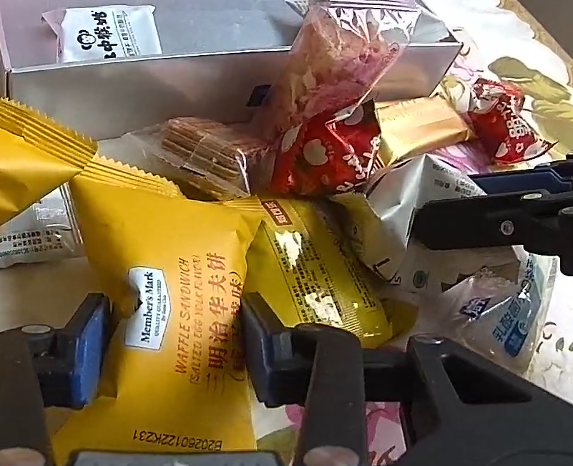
Q1. how far apart the spot at (400, 74) and the spot at (378, 377)
(Unit: metres)
A1. 0.223 meters

Q2. How far into the scene is the spot at (111, 268), counting from the camera in metres?
A2. 0.142 meters

Q3. Find the distance between the spot at (345, 420) and the camera. (Unit: metres)
A3. 0.076 meters

Q4. quick q: the spot at (400, 74) under 0.18 meters from the cam?
A4. no

